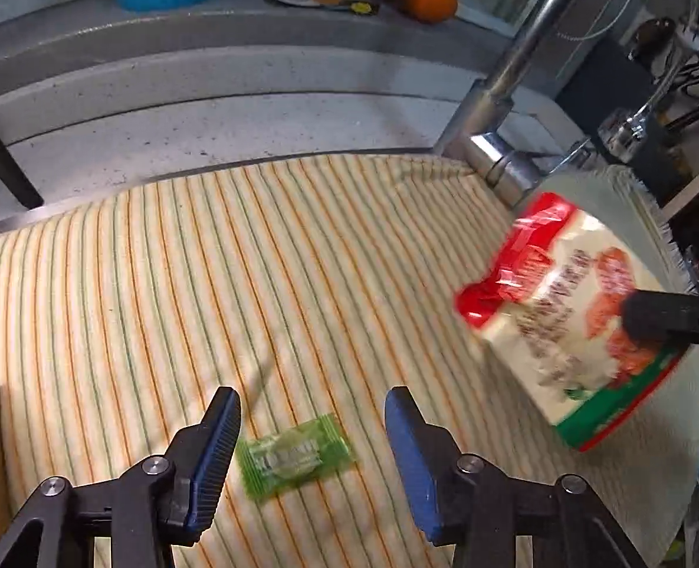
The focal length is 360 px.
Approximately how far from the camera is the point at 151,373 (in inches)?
5.16

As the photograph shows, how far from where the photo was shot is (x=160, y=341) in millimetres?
139

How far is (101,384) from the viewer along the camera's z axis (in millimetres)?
120

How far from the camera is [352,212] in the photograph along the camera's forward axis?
212 millimetres

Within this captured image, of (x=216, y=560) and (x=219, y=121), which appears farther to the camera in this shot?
(x=219, y=121)

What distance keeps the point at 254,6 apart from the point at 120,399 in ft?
1.026

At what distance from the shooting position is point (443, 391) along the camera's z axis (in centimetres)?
16.9

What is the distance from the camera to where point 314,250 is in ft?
0.618

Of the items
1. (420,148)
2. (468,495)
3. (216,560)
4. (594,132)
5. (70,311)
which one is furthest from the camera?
(594,132)

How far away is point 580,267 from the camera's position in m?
0.122

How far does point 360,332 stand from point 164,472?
0.388ft

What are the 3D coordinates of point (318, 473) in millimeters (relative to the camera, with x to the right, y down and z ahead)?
(-11, 77, 133)

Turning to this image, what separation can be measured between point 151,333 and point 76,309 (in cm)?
4.1

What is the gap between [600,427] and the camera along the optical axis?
0.122 m

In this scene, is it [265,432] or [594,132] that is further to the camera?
[594,132]

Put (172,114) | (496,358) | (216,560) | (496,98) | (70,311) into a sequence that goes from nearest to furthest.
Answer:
(216,560) < (70,311) < (496,358) < (496,98) < (172,114)

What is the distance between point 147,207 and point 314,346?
0.390 ft

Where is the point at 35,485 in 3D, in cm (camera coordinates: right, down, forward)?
(-12.4, 8.1, 8.7)

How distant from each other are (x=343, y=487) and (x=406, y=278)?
11.2cm

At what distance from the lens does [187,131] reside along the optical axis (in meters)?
0.252

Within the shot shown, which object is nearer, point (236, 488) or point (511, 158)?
point (236, 488)

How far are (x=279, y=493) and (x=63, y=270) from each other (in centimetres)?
14.7

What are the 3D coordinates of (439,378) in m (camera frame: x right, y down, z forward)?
(0.046, 0.046, 0.173)
